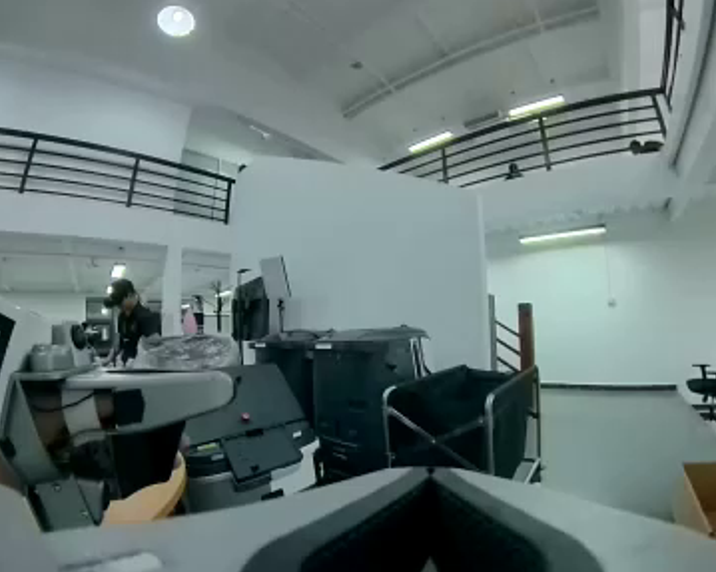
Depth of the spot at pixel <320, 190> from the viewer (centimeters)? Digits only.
311.5
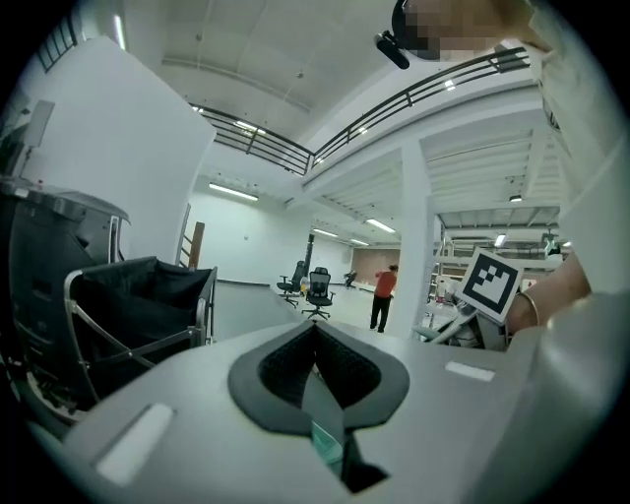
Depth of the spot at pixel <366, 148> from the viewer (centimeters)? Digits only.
176.8
